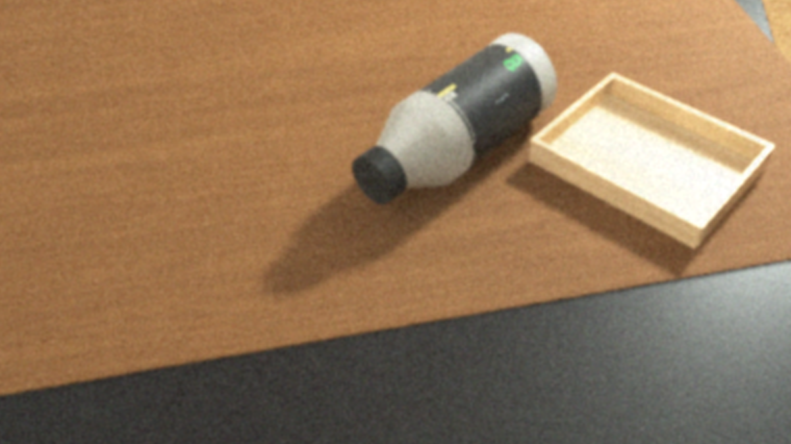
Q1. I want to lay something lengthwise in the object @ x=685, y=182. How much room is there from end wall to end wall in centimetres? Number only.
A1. 10.9

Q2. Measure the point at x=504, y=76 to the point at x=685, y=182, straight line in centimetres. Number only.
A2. 12.4

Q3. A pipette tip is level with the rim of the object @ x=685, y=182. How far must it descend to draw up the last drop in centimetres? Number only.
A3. 1.4

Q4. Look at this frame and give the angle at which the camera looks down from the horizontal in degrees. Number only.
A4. 45

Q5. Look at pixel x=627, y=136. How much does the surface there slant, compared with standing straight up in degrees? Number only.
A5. 90

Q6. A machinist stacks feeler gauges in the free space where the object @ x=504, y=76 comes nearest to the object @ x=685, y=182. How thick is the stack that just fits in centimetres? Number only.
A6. 1.0

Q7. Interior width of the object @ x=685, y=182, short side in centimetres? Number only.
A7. 8.5

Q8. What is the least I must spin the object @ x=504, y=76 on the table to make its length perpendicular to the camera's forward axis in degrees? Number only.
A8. 46

